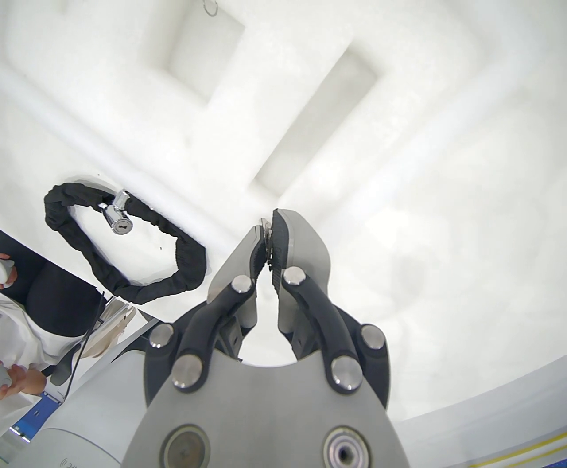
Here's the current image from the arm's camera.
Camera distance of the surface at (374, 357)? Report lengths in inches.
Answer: Looks like 2.5 inches.
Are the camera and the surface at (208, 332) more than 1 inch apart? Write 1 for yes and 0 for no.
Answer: 1
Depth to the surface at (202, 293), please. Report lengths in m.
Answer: Depth: 0.291 metres.
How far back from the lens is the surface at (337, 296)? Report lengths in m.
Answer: Approximately 0.237 metres.
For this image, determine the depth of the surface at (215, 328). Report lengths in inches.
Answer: Depth: 2.7 inches.
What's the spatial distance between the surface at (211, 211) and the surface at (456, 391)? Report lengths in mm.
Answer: Roughly 416 millimetres.
